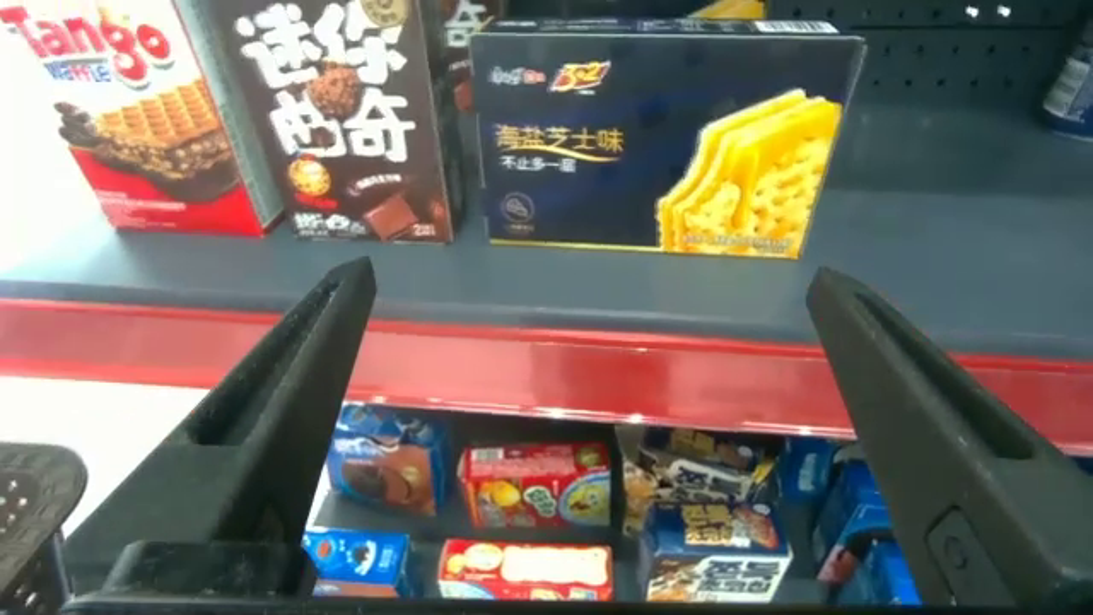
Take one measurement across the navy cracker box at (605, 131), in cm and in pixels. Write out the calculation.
Real size: about 15.6 cm
Edges: (478, 125), (835, 142)
Size in pixels = sqrt((835 - 478)^2 + (142 - 125)^2) = 357 px
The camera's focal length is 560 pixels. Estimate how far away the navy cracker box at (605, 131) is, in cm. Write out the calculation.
Distance = focal length * real size / size in pixels = 560 * 15.6 / 357 = 24.5 cm
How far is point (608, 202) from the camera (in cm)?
27.3
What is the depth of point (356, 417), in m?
0.580
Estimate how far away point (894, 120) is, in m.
0.421
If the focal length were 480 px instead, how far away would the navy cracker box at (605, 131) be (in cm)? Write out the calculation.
Distance = focal length * real size / size in pixels = 480 * 15.6 / 357 = 21.0 cm
